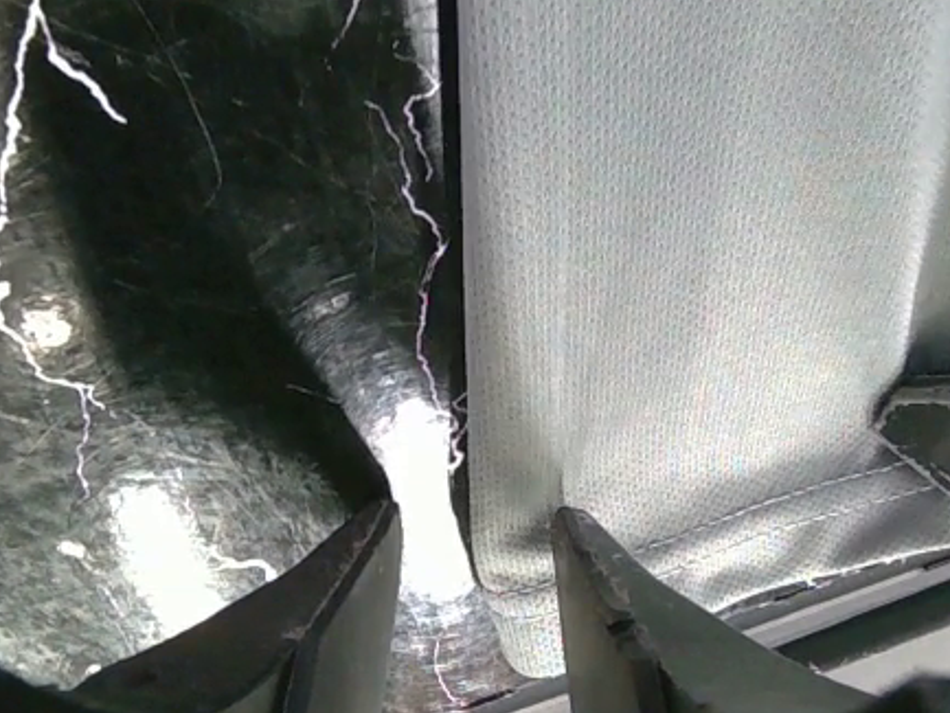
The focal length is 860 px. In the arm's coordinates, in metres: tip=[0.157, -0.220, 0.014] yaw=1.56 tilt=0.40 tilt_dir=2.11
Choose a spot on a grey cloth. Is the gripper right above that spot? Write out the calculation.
Grey cloth: at (808, 141)
Spot straight below the gripper: (468, 524)
Offset right in the image ≈ 0.054 m
Offset up in the image ≈ 0.062 m
Image right, in the arm's axes = (cos(yaw), sin(yaw)) = (cos(1.56), sin(1.56)) = (0.011, 1.000)
Image up, in the arm's axes = (-sin(yaw), cos(yaw)) = (-1.000, 0.011)
Move = offset right * image right + offset up * image up = 0.054 * (0.011, 1.000) + 0.062 * (-1.000, 0.011) = (-0.061, 0.055) m
Goal = tip + move = (0.157, -0.220) + (-0.061, 0.055) = (0.096, -0.165) m
Distance to move = sqrt((-0.061)^2 + 0.055^2) = 0.082 m
Lined up (within 0.02 m)? 0.082 >= 0.02, so no
